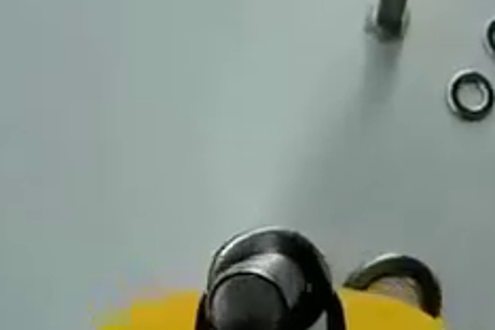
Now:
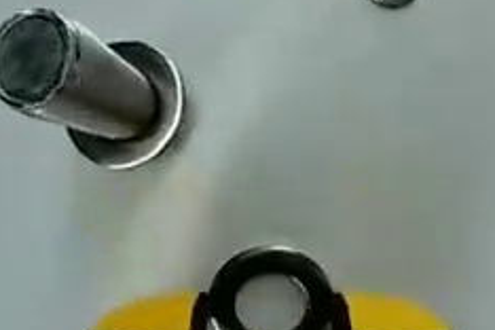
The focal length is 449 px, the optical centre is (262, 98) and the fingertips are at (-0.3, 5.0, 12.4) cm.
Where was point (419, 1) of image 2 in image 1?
out of view
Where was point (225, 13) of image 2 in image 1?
[335, 153]
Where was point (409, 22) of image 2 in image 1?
[493, 129]
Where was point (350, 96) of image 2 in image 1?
[454, 206]
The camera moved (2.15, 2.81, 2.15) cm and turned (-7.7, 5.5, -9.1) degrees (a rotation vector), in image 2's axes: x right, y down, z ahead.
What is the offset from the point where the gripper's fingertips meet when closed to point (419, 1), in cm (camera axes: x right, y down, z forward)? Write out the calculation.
Match in image 1: out of view, so can't triangulate
Depth ≈ 14.1 cm
Right of the camera ≈ 5.3 cm
Down from the camera ≈ -3.2 cm
From the fingertips = (right, down, depth) - fingertips = (5.3, -3.2, 14.1) - (-0.3, 5.0, 12.4) = (5.6, -8.2, 1.7) cm
Is that point where the fingertips would close? no
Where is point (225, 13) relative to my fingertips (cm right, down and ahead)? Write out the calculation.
Match in image 1: (335, 153)
Lens distortion: small
With the camera's turn undone = (335, 153) rotated by (7.7, -5.5, 9.1) degrees = (286, 100)
Disparity in y = 100 - 13 = 87 px
Pixels from centre = 100 - 98 = 2 px
Depth = (focal length × move down - pixels from centre × move ahead) / disparity = (449 × 2.81 - 2 × 2.15) / 87 = (1261.69 - 4.3) / 87 = 1257.39 / 87 = 14.5 cm
Right of the camera = (x - centre x) × depth / focal length = (225 - 262) × 14.5 / 449 = -1.2 cm
Down from the camera = (y - centre y) × depth / focal length = (13 - 98) × 14.5 / 449 = -2.7 cm
From the fingertips = (right, down, depth) - fingertips = (-1.2, -2.7, 14.5) - (-0.3, 5.0, 12.4) = (-0.9, -7.7, 2.1) cm
Is that point where the fingertips would close? no
